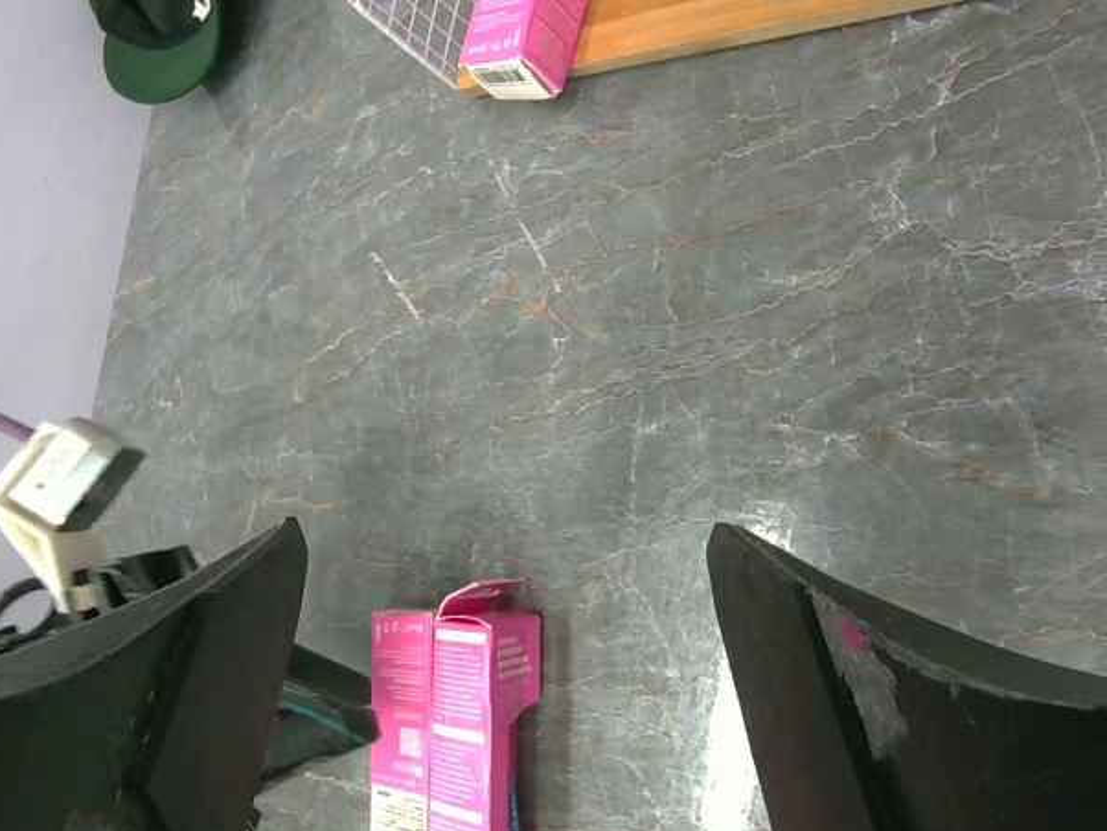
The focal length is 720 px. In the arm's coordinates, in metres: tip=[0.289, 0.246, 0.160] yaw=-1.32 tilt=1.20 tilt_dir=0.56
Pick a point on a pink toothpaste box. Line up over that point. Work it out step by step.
Pink toothpaste box: at (521, 41)
Spot straight below the gripper: (752, 569)
Offset right in the image: about -0.061 m
Offset up in the image: about 0.222 m
Image right, in the arm's axes = (cos(yaw), sin(yaw)) = (cos(-1.32), sin(-1.32)) = (0.248, -0.969)
Image up, in the arm's axes = (-sin(yaw), cos(yaw)) = (0.969, 0.248)
Move = offset right * image right + offset up * image up = -0.061 * (0.248, -0.969) + 0.222 * (0.969, 0.248) = (0.200, 0.114) m
Goal = tip + move = (0.289, 0.246) + (0.200, 0.114) = (0.489, 0.360) m
Distance to move = sqrt(0.200^2 + 0.114^2) = 0.230 m
Lined up before the move (within 0.02 m)? 0.230 >= 0.02, so no
